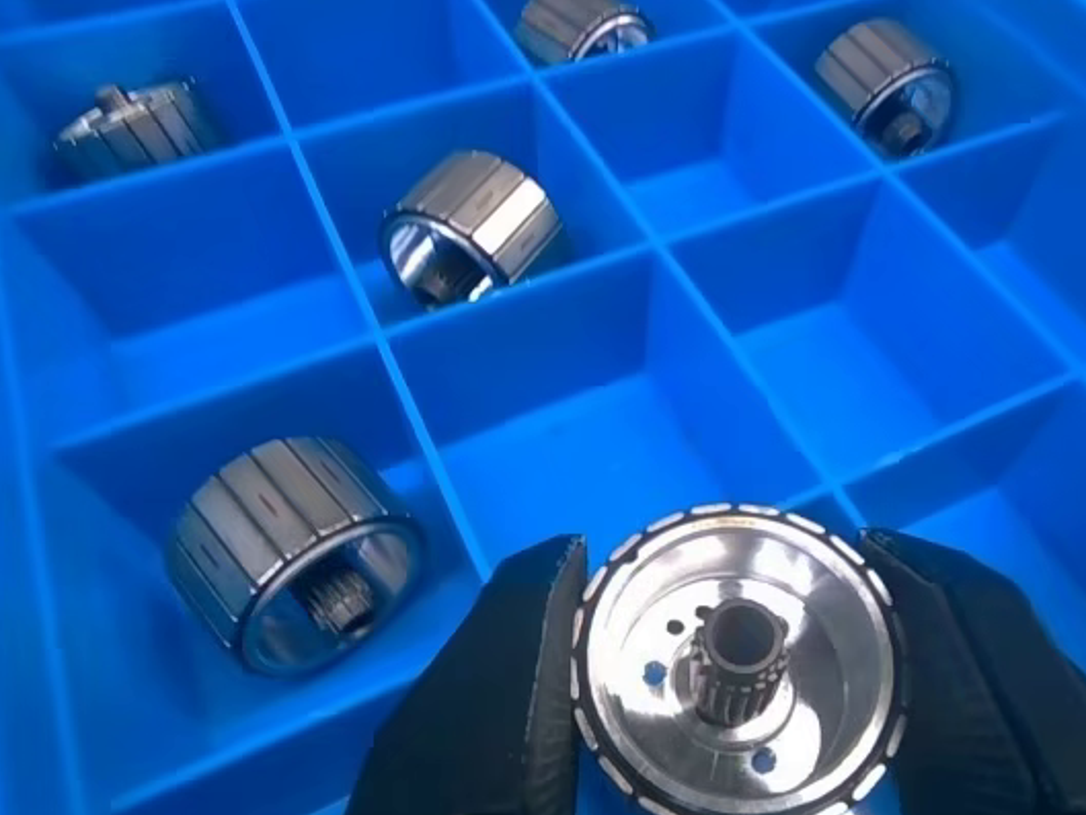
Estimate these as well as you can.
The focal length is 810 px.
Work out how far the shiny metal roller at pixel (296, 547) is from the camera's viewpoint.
11.6 centimetres.
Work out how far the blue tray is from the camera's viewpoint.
14.5 centimetres.
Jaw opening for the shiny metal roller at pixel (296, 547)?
3.3 centimetres.
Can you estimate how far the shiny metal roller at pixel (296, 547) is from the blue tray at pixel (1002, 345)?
12.3 centimetres.
